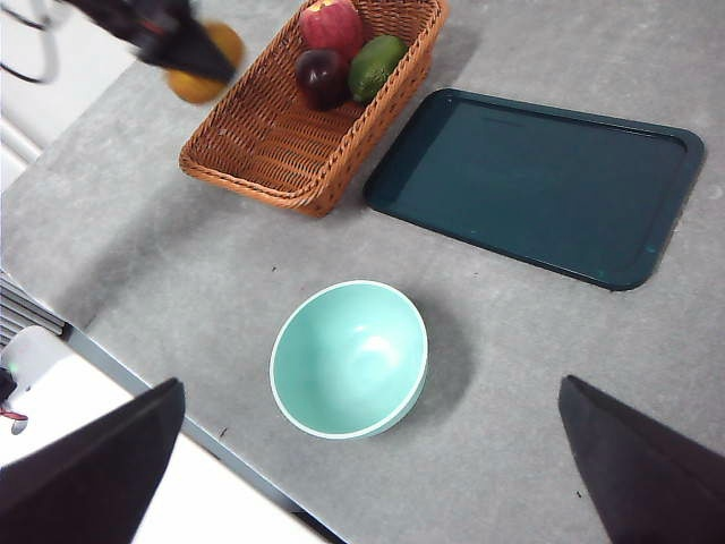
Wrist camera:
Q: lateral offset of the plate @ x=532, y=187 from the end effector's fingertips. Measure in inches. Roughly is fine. 6in right
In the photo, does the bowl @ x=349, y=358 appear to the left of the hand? yes
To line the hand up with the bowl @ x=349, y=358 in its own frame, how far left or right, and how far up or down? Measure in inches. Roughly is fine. 1in left / 6in down
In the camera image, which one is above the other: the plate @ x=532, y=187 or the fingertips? the plate @ x=532, y=187
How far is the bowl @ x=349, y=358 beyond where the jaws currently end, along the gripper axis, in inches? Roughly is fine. 10in
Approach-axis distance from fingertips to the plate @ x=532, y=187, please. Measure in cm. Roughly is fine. 34cm
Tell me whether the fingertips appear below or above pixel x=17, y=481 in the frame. above
